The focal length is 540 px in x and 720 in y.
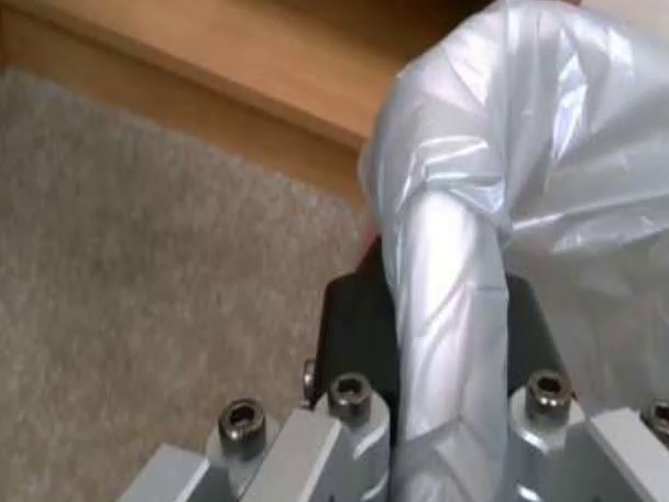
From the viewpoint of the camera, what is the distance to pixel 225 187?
0.448 m

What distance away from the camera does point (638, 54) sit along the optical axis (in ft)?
0.372

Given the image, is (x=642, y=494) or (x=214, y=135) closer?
(x=642, y=494)

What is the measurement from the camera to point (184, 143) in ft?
1.495

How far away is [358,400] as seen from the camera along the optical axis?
0.317 feet

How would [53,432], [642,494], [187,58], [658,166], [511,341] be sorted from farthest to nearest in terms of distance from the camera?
[187,58], [53,432], [658,166], [511,341], [642,494]

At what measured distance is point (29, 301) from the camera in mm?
370

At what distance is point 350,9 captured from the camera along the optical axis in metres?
0.479

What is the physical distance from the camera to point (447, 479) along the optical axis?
0.300 ft

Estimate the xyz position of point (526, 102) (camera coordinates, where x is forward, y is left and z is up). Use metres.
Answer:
(0.118, -0.043, 0.025)

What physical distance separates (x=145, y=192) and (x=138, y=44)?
0.272 ft

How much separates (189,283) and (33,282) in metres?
0.101

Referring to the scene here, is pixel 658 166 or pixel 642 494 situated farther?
pixel 658 166

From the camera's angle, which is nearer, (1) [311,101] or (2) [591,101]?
(2) [591,101]

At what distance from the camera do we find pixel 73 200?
410 mm

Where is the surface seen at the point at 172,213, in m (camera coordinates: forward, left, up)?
(0.426, 0.125, 0.022)

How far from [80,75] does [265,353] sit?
0.741 feet

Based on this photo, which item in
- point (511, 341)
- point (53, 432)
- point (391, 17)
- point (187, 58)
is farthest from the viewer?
point (391, 17)

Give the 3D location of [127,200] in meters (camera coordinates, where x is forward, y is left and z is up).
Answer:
(0.421, 0.157, 0.029)

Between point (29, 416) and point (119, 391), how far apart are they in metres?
0.052

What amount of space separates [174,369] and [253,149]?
0.503ft

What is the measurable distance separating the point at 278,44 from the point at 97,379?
230mm

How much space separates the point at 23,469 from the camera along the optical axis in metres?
0.327
